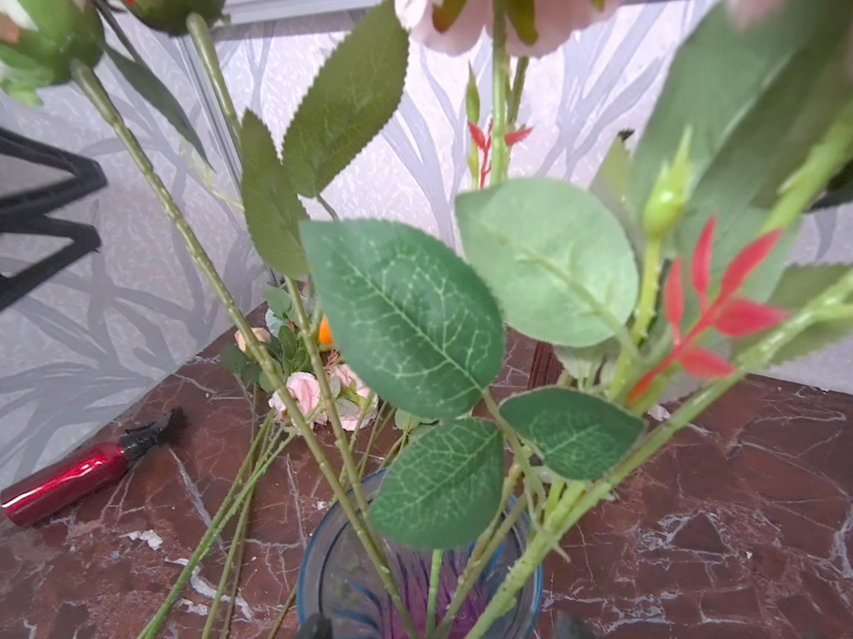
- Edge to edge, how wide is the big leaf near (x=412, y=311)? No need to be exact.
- Something like 0.04 m.
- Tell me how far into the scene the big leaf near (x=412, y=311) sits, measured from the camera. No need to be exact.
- Depth: 0.10 m.
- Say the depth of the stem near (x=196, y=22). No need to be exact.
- The camera is 0.16 m from the stem near (x=196, y=22).
